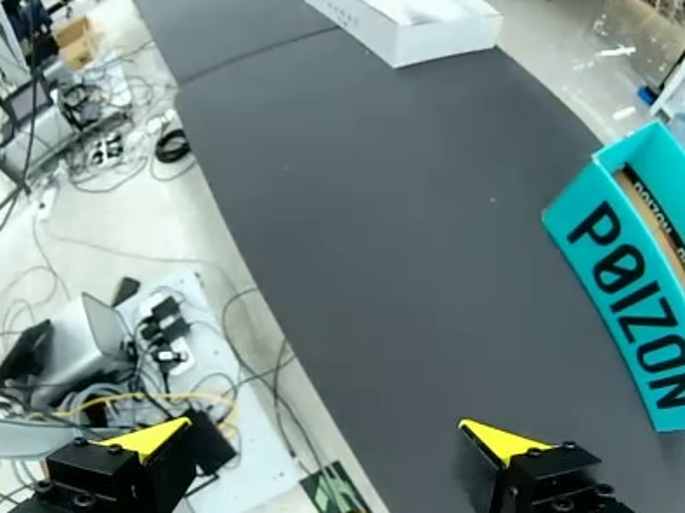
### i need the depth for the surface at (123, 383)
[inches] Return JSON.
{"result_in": 37.9}

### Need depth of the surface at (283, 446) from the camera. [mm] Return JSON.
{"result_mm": 955}

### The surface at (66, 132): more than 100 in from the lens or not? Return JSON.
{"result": false}

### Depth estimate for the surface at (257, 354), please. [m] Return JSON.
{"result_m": 1.152}

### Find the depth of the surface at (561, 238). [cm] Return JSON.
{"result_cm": 47.6}

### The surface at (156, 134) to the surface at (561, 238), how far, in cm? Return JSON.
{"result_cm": 174.0}

